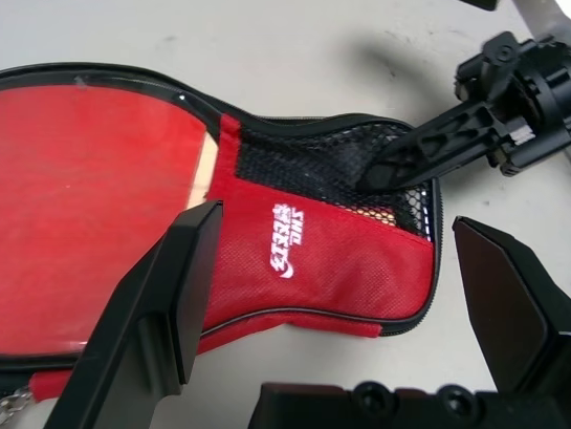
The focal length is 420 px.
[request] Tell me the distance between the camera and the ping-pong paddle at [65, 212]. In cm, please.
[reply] 20.4 centimeters.
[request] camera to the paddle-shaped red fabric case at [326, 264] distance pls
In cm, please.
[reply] 20.7 centimeters.
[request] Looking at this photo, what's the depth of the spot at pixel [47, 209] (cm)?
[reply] 20.4 centimeters.
